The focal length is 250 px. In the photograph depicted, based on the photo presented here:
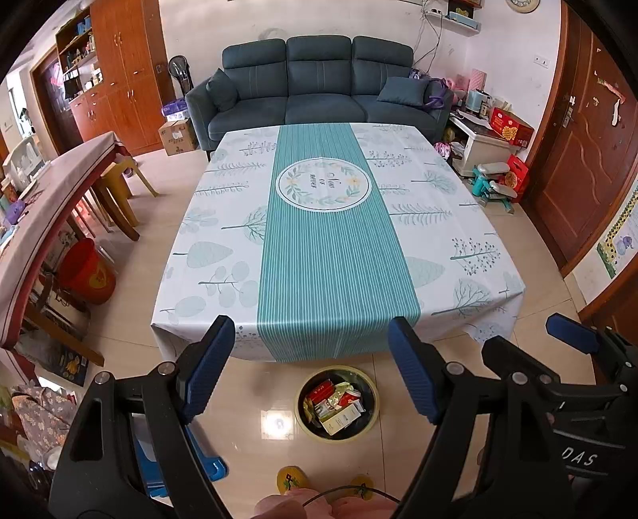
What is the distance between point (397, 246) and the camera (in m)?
0.42

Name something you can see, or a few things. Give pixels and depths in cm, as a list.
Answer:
- tabletop (335, 246): 43.1 cm
- round yellow-rimmed dark trash bin (336, 403): 72.4 cm

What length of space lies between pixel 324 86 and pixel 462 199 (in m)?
1.98

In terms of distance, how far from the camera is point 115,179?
1232 mm

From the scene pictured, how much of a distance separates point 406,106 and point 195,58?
2.27 meters

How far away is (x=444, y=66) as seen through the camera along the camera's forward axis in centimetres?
189.9

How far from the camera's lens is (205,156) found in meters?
2.08

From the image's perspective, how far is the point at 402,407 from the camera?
781mm

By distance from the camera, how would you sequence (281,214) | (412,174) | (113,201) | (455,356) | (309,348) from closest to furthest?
1. (309,348)
2. (281,214)
3. (412,174)
4. (455,356)
5. (113,201)

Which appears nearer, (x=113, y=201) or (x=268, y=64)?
(x=113, y=201)

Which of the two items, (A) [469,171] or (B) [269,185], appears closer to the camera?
(B) [269,185]

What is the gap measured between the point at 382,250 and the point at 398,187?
0.21m

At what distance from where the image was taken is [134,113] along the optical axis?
1.89 metres

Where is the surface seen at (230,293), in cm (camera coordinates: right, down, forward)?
(-13.3, 6.6, 37.5)

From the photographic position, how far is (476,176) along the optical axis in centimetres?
166.4

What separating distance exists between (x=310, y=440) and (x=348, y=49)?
2.79m

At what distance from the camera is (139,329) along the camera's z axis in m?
1.01

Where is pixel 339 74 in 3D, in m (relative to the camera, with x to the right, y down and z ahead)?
(0.238, -1.642, 1.826)
